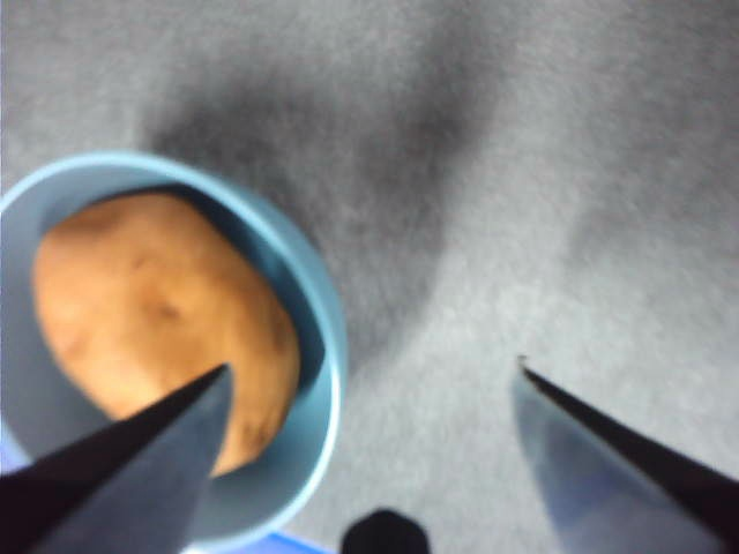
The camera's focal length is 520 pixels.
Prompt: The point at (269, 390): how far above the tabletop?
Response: Approximately 0.041 m

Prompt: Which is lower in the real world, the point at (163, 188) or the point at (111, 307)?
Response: The point at (163, 188)

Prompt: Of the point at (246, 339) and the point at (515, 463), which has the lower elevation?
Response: The point at (515, 463)

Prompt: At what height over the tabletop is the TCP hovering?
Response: Approximately 0.057 m

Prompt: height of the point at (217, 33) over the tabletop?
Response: Approximately 0.000 m

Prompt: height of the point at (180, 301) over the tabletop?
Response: Approximately 0.051 m

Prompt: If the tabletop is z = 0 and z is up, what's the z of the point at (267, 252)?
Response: Approximately 0.016 m

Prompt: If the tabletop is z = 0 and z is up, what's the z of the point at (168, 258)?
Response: Approximately 0.047 m

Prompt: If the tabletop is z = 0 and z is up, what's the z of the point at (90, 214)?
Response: Approximately 0.043 m

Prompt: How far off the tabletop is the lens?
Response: Approximately 0.175 m

